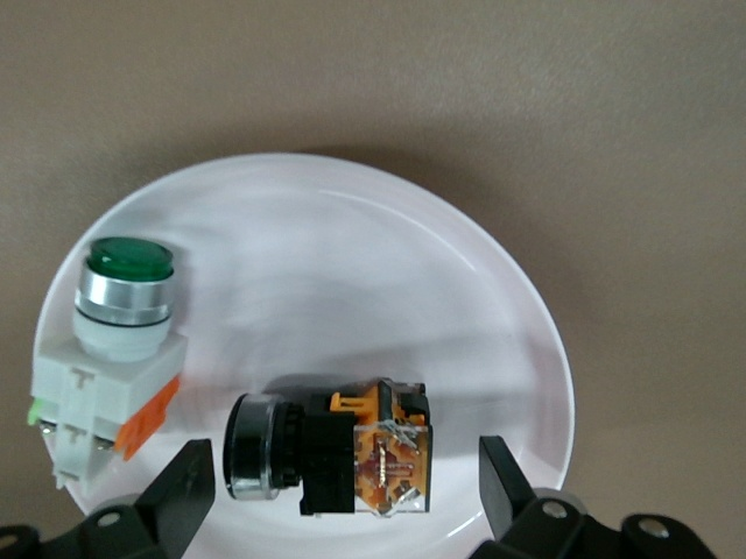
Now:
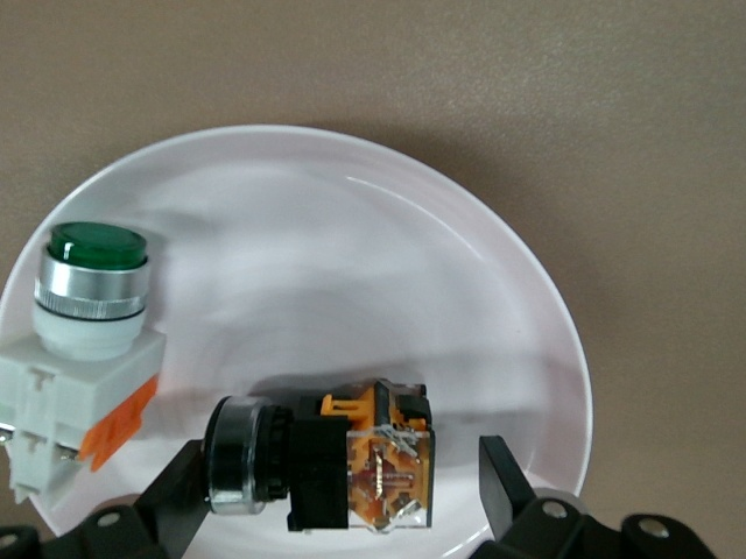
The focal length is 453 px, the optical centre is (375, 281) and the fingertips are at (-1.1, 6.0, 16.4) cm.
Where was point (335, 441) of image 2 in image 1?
[343, 435]
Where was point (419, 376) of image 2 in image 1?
[418, 375]
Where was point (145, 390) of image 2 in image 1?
[169, 388]
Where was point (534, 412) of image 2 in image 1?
[523, 407]
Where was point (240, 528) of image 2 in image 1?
[257, 512]
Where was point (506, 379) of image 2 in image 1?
[497, 376]
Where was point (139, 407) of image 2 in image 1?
[163, 403]
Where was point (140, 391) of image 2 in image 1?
[165, 389]
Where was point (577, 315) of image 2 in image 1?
[562, 321]
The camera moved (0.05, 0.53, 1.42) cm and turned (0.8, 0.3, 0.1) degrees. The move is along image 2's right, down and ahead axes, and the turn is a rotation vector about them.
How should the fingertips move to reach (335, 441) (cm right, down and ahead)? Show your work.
Match in image 1: (343, 435)
Lens distortion: small
Without the rotation = (343, 435) rotated by (-0.8, -0.3, -0.1) degrees = (341, 442)
Shift in x = 341 - 335 = 6 px, too small to triangulate
Estimated depth ≈ 13.1 cm
Right of the camera = (x - centre x) × depth / focal length = (335 - 375) × 13.1 / 453 = -1.2 cm
Down from the camera = (y - centre y) × depth / focal length = (441 - 281) × 13.1 / 453 = 4.6 cm
Offset = (right, down, depth) - fingertips = (-1.2, 4.6, 13.1) - (-1.1, 6.0, 16.4) = (-0.1, -1.4, -3.3) cm
Would closing now pinch that exact spot? maybe
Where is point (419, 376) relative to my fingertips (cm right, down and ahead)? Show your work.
Match in image 1: (418, 375)
Lens distortion: small
Without the rotation = (418, 375) rotated by (-0.8, -0.3, -0.1) degrees = (416, 381)
Shift in y = 381 - 376 = 5 px, too small to triangulate
Estimated depth ≈ 15.1 cm
Right of the camera = (x - centre x) × depth / focal length = (419 - 375) × 15.1 / 453 = 1.5 cm
Down from the camera = (y - centre y) × depth / focal length = (376 - 281) × 15.1 / 453 = 3.2 cm
Offset = (right, down, depth) - fingertips = (1.5, 3.2, 15.1) - (-1.1, 6.0, 16.4) = (2.6, -2.8, -1.3) cm
Would closing now pinch that exact spot? no
